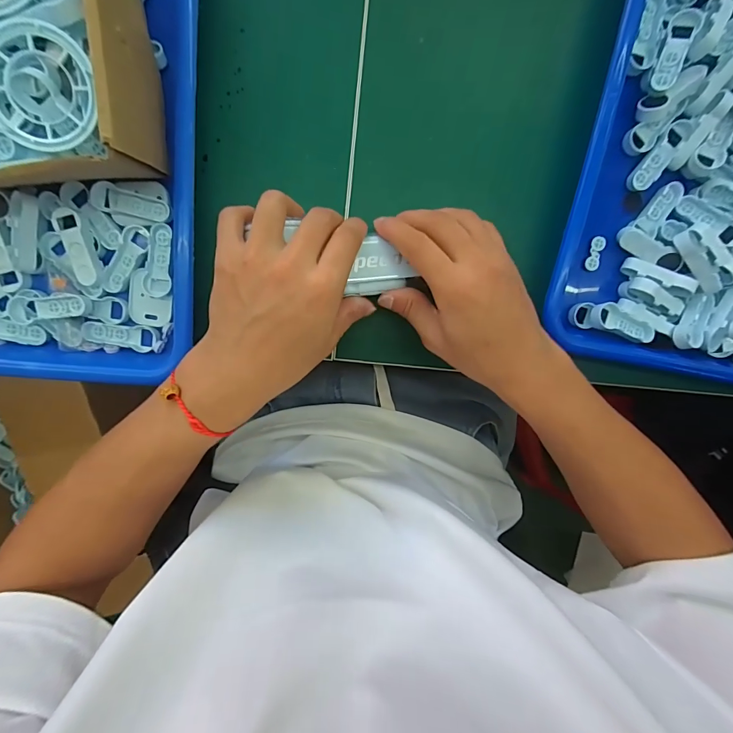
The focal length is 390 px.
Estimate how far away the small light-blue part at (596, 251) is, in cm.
28.8
